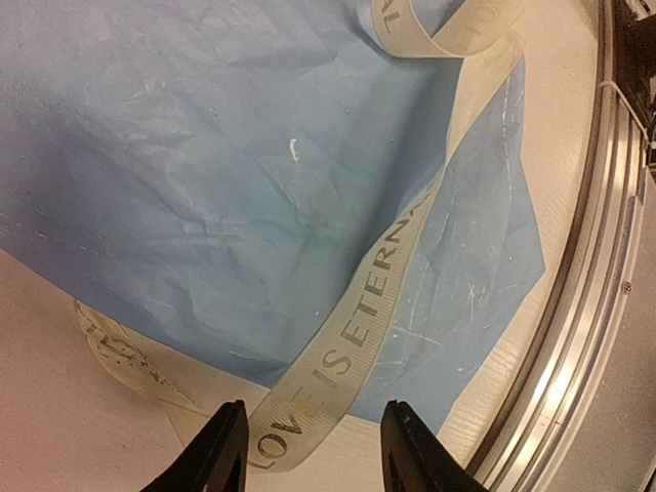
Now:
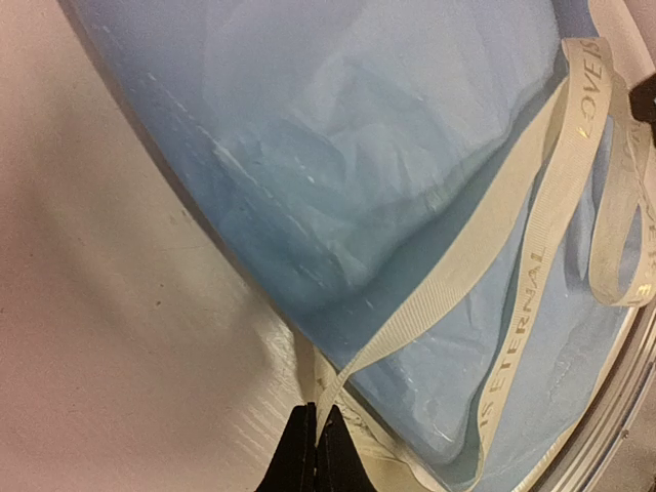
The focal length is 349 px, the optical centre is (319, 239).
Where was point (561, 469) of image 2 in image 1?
[546, 353]
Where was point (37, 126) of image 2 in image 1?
out of view
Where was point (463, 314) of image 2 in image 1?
[152, 209]
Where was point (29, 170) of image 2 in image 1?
out of view
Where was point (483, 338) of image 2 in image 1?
[208, 227]
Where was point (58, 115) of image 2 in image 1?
out of view
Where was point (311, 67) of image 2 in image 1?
out of view
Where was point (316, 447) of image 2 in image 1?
on the gripper
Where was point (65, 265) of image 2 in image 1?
out of view
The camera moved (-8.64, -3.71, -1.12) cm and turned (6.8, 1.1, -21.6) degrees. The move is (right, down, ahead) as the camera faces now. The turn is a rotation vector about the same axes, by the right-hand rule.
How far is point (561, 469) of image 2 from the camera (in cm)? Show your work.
Match in image 1: (546, 353)
Lens distortion: too large to triangulate
Depth ≈ 18.3 cm
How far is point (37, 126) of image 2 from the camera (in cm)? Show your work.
Match in image 1: out of view, so can't triangulate
Depth ≈ 9.1 cm
